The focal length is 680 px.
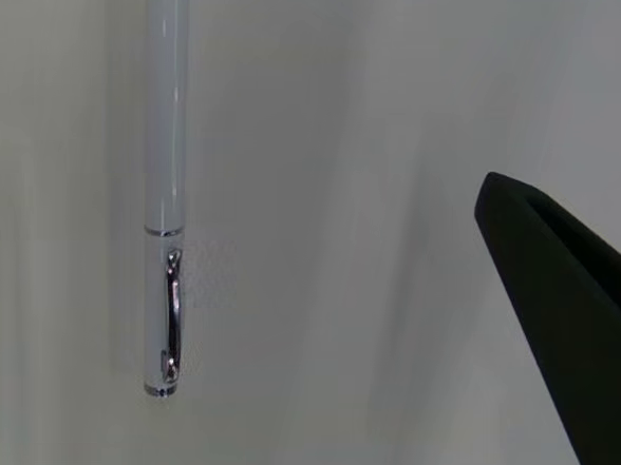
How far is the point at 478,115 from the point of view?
17.7 centimetres

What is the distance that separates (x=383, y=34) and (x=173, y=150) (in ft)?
0.183

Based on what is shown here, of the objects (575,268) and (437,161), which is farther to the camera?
(437,161)

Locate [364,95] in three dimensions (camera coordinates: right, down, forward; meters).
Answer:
(0.012, -0.033, 0.168)

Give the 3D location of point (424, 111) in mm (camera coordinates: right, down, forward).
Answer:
(26, -30, 173)

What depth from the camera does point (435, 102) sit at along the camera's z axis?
173 millimetres

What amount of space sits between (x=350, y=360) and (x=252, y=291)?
3.6 cm

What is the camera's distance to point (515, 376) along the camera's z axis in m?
0.212

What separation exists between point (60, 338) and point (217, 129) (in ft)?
0.228

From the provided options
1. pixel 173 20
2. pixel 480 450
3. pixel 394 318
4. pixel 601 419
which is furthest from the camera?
pixel 480 450

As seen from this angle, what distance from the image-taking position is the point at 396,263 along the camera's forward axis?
188 millimetres

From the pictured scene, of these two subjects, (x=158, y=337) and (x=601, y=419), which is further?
(x=158, y=337)

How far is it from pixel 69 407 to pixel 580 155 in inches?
5.93

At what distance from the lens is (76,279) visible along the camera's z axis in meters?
0.167

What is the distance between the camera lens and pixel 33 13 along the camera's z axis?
0.141 meters

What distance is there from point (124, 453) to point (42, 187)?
8.4cm

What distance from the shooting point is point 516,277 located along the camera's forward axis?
0.389 feet

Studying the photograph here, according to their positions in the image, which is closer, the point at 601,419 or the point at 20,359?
the point at 601,419

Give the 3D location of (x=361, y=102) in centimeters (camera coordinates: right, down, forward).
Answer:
(1.1, -3.1, 16.8)

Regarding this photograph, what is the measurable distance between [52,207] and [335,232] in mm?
72

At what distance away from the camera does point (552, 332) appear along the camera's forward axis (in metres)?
0.108

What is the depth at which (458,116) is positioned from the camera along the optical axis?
0.578 ft

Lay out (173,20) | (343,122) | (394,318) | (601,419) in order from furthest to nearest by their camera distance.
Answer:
(394,318) → (343,122) → (173,20) → (601,419)
